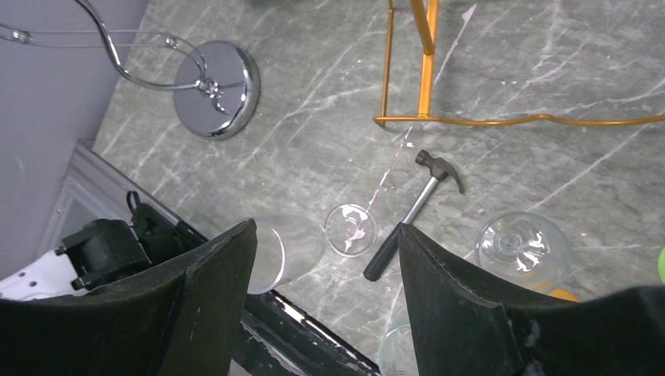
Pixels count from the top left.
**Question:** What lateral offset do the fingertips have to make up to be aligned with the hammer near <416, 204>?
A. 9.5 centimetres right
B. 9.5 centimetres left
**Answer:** A

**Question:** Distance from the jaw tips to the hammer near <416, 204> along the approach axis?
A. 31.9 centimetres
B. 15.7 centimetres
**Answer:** B

